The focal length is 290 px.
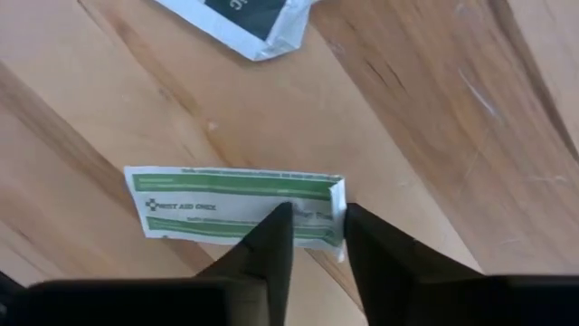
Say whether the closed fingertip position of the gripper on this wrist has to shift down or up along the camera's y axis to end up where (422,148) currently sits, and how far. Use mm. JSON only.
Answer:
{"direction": "up", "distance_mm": 22}

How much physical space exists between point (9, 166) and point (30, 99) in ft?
0.090

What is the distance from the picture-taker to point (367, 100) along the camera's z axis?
0.255 ft

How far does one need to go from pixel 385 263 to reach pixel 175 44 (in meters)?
0.076

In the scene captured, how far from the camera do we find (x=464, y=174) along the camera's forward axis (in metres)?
0.084

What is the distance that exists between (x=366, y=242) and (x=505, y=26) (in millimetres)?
63

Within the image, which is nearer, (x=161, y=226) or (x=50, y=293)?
(x=50, y=293)

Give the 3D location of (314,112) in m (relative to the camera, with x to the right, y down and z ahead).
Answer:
(0.005, -0.013, 0.079)

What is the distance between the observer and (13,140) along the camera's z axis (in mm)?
91

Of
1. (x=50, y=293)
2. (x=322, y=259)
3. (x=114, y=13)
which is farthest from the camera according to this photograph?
(x=322, y=259)

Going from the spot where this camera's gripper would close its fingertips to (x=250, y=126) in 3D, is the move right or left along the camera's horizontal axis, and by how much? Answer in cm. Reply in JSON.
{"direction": "left", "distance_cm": 2.3}

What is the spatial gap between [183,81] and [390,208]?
0.070 metres

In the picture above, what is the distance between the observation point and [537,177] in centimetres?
8.2

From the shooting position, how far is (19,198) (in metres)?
0.100

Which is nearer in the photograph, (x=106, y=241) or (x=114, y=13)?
(x=114, y=13)

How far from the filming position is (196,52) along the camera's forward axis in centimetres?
7.6

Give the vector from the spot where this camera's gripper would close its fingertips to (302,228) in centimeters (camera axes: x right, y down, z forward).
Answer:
(-0.8, 0.3, -1.3)

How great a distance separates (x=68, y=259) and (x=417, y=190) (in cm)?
12.8

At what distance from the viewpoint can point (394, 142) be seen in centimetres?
8.2

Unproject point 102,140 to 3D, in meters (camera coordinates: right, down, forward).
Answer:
(-0.058, -0.007, 0.087)

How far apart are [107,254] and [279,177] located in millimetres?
74

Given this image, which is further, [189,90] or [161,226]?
[161,226]

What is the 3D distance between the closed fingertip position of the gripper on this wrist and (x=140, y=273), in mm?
72

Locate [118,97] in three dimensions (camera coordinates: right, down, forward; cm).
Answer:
(-5.0, -1.8, 8.1)

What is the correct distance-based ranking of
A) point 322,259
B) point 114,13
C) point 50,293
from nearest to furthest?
point 50,293
point 114,13
point 322,259

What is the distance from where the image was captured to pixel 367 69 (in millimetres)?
75

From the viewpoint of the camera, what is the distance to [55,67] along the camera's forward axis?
8.1 centimetres
